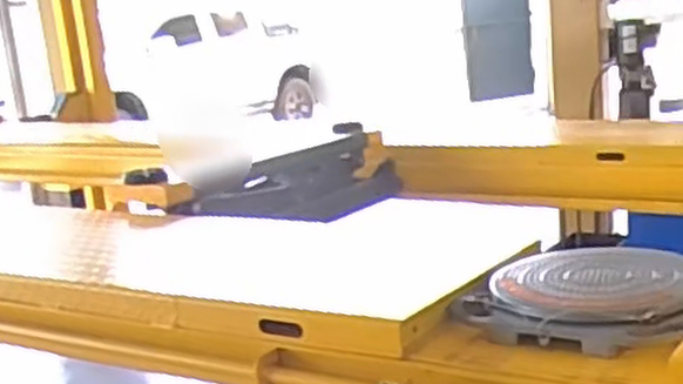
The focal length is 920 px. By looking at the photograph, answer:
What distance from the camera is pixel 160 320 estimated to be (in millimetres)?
1559

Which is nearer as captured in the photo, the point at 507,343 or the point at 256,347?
the point at 507,343

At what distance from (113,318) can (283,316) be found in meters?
0.360

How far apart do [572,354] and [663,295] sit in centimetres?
17.5

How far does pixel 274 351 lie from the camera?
4.841 ft

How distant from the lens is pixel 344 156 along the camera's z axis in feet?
9.163

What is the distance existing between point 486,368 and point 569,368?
12.9 cm

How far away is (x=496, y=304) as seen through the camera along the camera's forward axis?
4.426 ft

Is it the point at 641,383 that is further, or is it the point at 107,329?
the point at 107,329

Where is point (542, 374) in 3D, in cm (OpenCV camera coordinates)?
(26.6, 24.1, 118.8)

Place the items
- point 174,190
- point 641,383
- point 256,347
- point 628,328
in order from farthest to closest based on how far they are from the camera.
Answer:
1. point 174,190
2. point 256,347
3. point 628,328
4. point 641,383

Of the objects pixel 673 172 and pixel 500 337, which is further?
pixel 673 172

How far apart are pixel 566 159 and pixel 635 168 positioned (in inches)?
9.15

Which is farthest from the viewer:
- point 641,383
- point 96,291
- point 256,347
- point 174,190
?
point 174,190

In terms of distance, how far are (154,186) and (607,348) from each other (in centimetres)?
133.7

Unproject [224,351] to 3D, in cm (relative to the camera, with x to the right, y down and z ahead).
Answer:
(-18.9, 26.1, 151.3)

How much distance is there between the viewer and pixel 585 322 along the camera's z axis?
4.154 ft

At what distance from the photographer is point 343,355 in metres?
1.437

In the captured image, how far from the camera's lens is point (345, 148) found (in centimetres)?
280.7

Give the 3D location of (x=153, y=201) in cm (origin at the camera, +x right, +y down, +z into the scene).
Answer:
(-46.6, 2.5, 234.2)

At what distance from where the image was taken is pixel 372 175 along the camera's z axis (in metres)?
2.895

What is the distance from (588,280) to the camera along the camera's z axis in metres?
1.392

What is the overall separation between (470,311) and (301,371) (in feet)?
0.974
